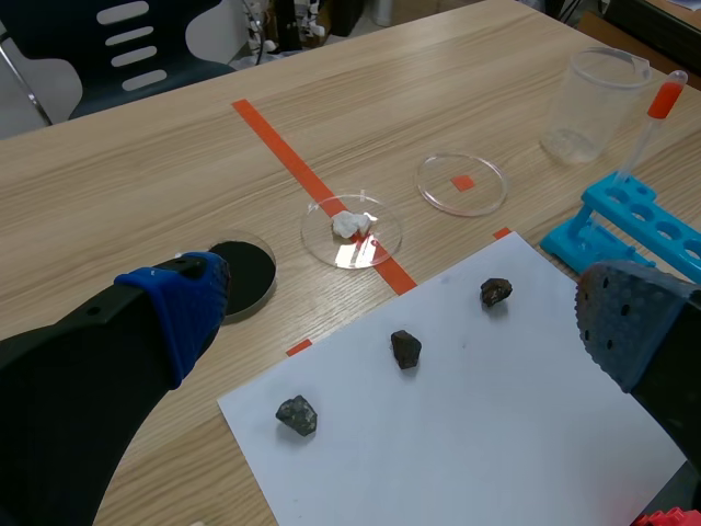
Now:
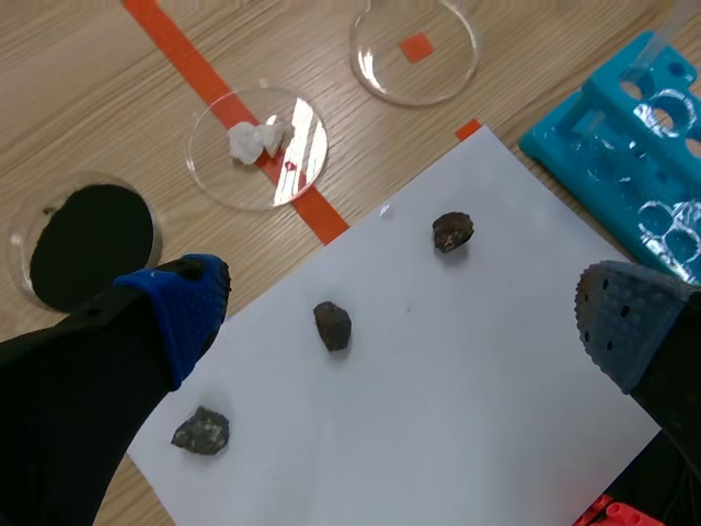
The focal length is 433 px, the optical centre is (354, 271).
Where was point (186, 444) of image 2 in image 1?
[288, 417]
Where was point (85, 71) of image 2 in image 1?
[236, 176]
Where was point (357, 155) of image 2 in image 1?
[422, 241]
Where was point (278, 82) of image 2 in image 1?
[367, 194]
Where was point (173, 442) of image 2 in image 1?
[277, 414]
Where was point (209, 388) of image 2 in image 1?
[304, 385]
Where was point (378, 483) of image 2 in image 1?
[442, 479]
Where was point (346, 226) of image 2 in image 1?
[415, 284]
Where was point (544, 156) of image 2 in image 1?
[560, 250]
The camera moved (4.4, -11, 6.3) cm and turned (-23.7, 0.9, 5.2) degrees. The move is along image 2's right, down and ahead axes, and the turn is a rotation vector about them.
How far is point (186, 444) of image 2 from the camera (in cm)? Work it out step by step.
Match in image 1: (288, 417)
Lens distortion: small
Corrected for the turn = (288, 417) rotated by (23.7, -0.9, -5.2) degrees = (289, 238)
Shift in y = 238 - 444 = -206 px
Pixels from centre = 238 - 271 = -33 px
Depth = (focal length · move down - pixels from centre · move ahead) / shift = (433 · (-11) - (-33) · 6.3) / (-206) = (-4763 - (-207.9)) / (-206) = -4555.1 / (-206) = 22.1 cm
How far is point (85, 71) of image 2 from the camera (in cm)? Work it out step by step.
Match in image 1: (236, 176)
Lens distortion: small
Corrected for the turn = (236, 176) rotated by (23.7, -0.9, -5.2) degrees = (185, -30)
Shift in y = -30 - 71 = -101 px
Pixels from centre = -30 - 271 = -301 px
Depth = (focal length · move down - pixels from centre · move ahead) / shift = (433 · (-11) - (-301) · 6.3) / (-101) = (-4763 - (-1896.3)) / (-101) = -2866.7 / (-101) = 28.4 cm
